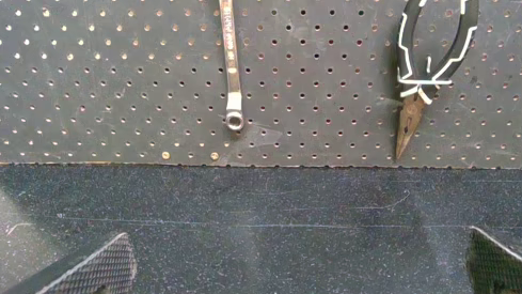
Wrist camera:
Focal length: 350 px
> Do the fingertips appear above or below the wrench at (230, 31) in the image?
Below
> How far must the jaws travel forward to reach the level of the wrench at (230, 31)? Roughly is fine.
9 inches
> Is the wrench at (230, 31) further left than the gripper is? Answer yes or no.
Yes
